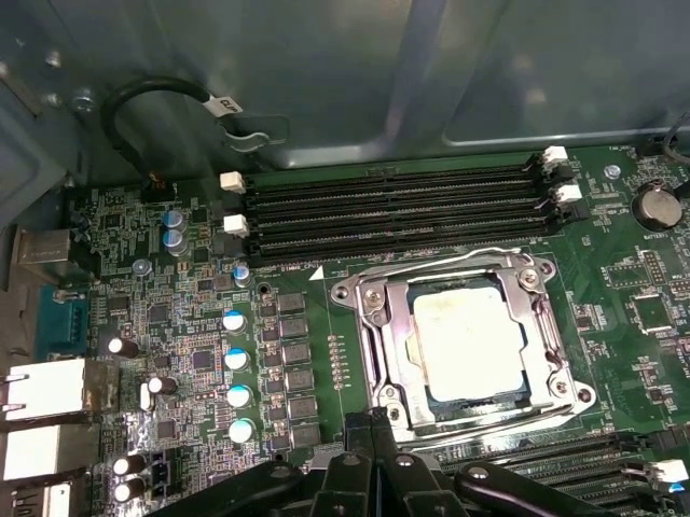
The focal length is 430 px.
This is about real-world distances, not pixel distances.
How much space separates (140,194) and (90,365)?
8.2cm

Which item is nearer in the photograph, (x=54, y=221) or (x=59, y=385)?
(x=59, y=385)

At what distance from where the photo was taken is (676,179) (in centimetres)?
21.9

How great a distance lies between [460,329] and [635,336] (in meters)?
0.08

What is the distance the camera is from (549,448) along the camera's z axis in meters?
0.17

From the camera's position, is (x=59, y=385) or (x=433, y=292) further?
(x=433, y=292)

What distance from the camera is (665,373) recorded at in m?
0.18

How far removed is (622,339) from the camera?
18.6 cm

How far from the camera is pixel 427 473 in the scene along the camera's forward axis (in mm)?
101

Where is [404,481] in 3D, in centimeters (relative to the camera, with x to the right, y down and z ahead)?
(1.4, 5.1, 9.8)

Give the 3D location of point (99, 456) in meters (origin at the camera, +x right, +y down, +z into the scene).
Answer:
(-0.088, 0.070, 0.154)

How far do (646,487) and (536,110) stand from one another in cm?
15.8

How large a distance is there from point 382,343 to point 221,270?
7.4 centimetres

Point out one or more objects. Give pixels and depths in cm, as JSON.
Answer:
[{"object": "cpu cover", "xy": [377, 351], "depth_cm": 17.1}]

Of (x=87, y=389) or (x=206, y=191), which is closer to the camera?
(x=87, y=389)

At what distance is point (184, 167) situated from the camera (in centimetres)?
18.9

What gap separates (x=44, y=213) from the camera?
17.0 cm

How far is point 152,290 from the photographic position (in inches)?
6.95
